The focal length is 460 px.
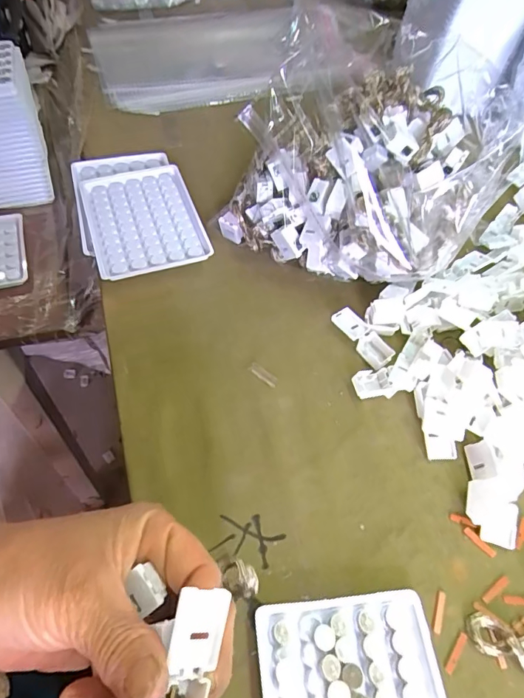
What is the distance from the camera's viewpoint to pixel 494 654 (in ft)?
0.853

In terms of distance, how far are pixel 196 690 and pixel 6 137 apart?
0.460 m

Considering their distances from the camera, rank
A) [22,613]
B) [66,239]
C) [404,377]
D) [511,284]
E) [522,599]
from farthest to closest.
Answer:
[66,239] → [511,284] → [404,377] → [522,599] → [22,613]

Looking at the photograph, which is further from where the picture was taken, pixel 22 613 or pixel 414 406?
pixel 414 406

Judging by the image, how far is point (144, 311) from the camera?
14.34 inches

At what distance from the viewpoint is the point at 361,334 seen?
1.203 ft

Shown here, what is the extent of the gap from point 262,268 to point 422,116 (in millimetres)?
180

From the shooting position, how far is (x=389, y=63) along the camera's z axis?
0.399m

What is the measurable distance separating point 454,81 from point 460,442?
0.293 meters

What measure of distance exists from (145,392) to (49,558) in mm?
148

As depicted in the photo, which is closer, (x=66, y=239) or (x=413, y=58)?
(x=413, y=58)

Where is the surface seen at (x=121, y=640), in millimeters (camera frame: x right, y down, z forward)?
(-52, 107, 173)

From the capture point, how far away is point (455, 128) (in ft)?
1.244

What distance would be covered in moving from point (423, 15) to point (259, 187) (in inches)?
13.67

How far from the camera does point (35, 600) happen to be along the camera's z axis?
18.1cm

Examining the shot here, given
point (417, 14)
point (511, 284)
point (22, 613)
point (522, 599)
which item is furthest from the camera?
point (417, 14)

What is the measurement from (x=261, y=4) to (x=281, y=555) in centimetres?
82.2

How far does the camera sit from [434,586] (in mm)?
278

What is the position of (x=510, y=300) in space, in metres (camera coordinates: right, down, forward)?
(0.213, -0.041, 0.395)

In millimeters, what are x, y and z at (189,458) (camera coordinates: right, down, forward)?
(-48, 72, 308)

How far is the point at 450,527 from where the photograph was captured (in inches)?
11.77

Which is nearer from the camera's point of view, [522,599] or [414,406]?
[522,599]

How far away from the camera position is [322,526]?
0.290 meters
